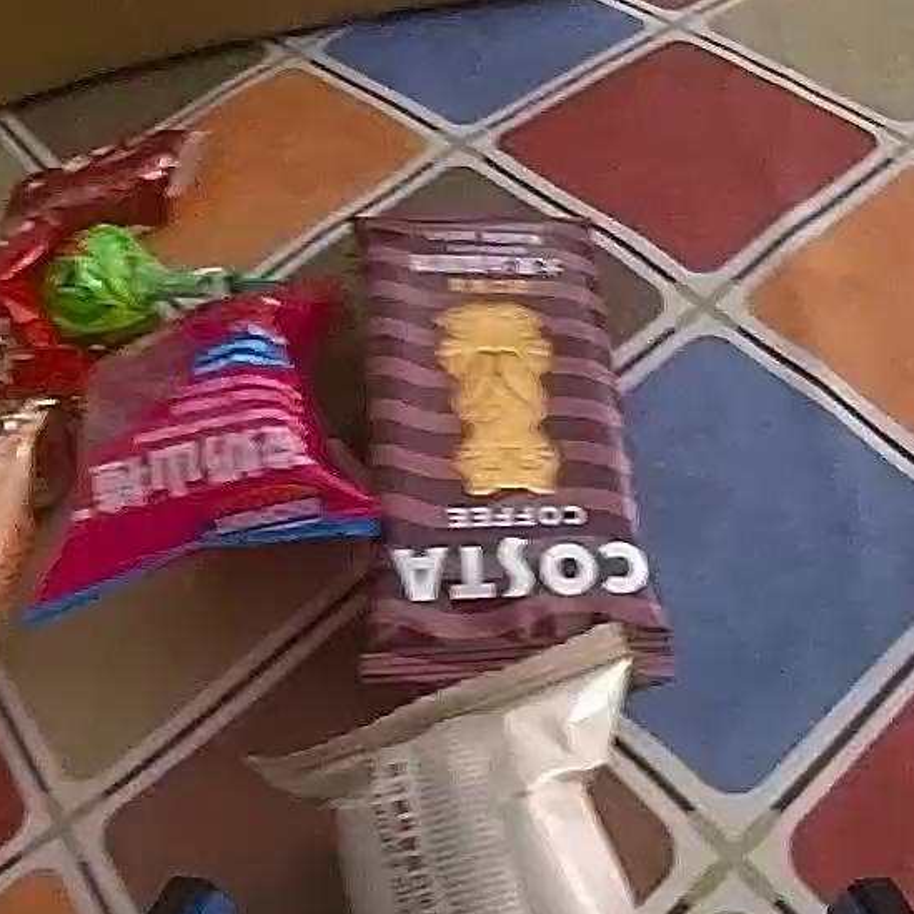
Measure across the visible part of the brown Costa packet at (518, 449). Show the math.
True size: about 4.1 cm
Edge pixels: (369, 451), (625, 448)
Size in pixels = sqrt((625 - 369)^2 + (451 - 448)^2) = 256 px
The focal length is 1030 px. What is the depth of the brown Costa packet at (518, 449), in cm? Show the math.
Depth = focal length * true size / size in pixels = 1030 * 4.1 / 256 = 16.5 cm
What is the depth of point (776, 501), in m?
0.168
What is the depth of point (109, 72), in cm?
26.2
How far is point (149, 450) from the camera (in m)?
0.149
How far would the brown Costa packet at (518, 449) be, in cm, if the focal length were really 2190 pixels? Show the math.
Depth = focal length * true size / size in pixels = 2190 * 4.1 / 256 = 35.1 cm
